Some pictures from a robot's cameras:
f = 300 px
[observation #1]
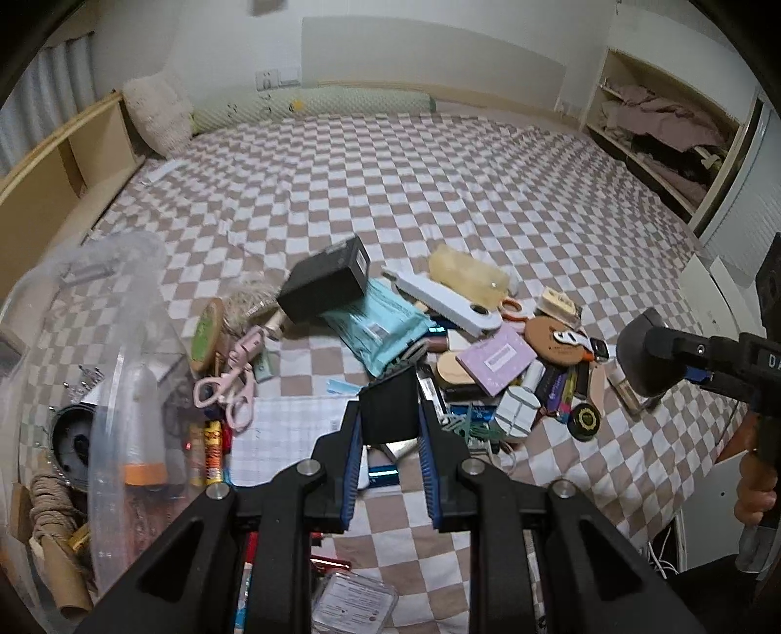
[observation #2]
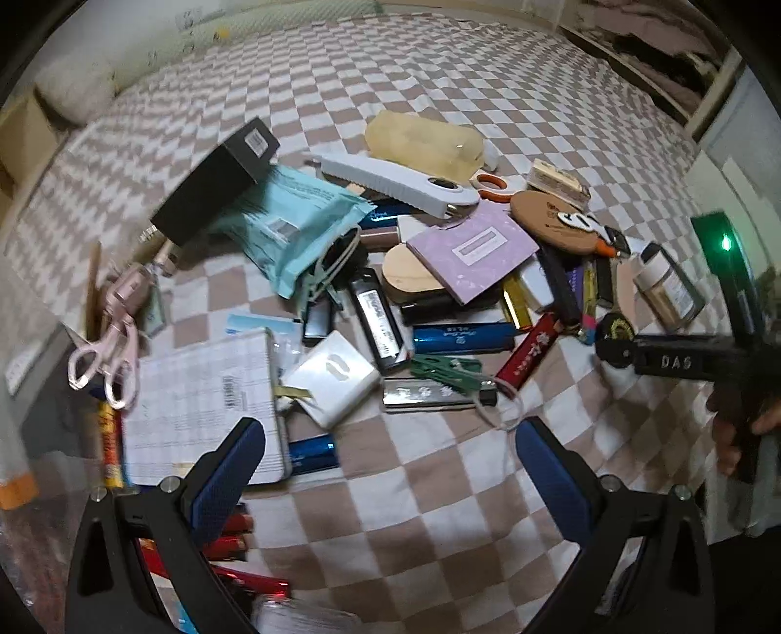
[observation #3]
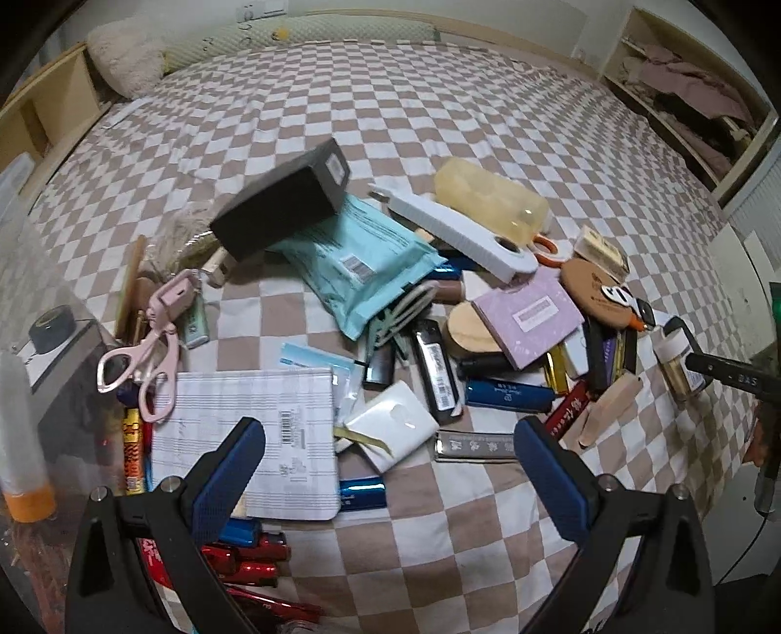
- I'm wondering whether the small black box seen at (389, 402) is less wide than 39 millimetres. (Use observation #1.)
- Yes
